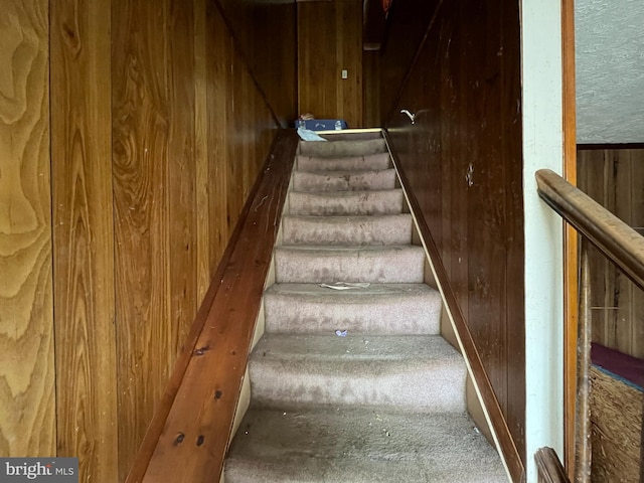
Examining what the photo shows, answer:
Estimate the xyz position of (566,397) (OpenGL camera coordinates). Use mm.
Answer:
(586, -376, -734)

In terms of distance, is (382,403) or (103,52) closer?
(103,52)

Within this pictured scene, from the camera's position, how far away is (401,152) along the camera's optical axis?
211 cm

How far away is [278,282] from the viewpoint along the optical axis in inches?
62.1

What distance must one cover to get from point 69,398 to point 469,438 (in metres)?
1.04

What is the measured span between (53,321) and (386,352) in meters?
1.00

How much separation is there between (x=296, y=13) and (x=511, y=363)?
15.7 ft

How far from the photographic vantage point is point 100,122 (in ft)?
2.14

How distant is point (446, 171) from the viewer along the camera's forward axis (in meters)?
1.27

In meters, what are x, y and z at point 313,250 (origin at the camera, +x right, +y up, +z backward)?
(-0.05, -0.05, -1.61)

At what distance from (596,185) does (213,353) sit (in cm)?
304

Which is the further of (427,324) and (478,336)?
(427,324)

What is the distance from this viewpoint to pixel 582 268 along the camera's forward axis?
26.0 inches

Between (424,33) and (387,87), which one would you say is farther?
(387,87)

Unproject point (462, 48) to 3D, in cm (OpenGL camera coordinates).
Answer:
(49, 67, -107)

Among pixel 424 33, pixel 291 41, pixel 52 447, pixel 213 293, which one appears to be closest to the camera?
pixel 52 447

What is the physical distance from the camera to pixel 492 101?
0.89 metres

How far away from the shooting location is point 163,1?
35.1 inches

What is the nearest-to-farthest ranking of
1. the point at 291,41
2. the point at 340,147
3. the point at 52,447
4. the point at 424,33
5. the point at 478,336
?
the point at 52,447 → the point at 478,336 → the point at 424,33 → the point at 340,147 → the point at 291,41

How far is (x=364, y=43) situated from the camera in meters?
3.71

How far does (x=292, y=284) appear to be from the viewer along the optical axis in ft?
5.07

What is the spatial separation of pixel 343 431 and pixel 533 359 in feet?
1.93

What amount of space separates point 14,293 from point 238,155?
3.85ft
